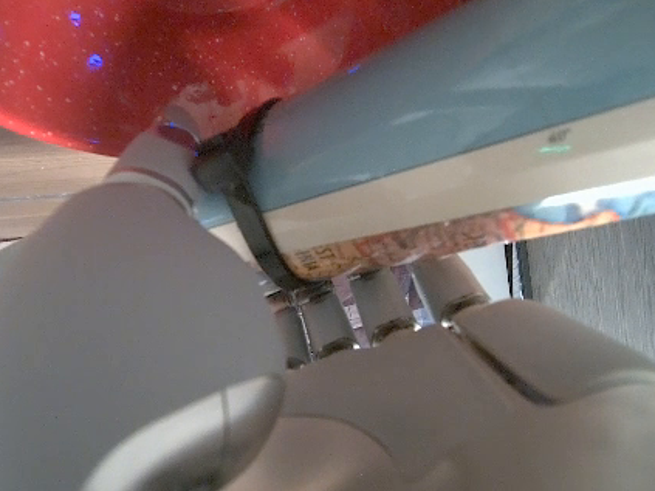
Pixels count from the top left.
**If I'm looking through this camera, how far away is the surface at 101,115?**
Roughly 0.145 m.

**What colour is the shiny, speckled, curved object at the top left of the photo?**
Red

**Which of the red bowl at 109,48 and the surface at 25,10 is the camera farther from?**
The red bowl at 109,48.

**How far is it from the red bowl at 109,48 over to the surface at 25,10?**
Roughly 0.033 m.

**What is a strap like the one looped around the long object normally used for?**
Fastening or holding things together

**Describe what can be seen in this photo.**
A pale robotic hand is close to the camera, with its fingers next to a long blue and cream object that has a black strap around it. A shiny red speckled object with a curved edge is at the top, and parts of a wood-like surface and a grey surface show at the sides.

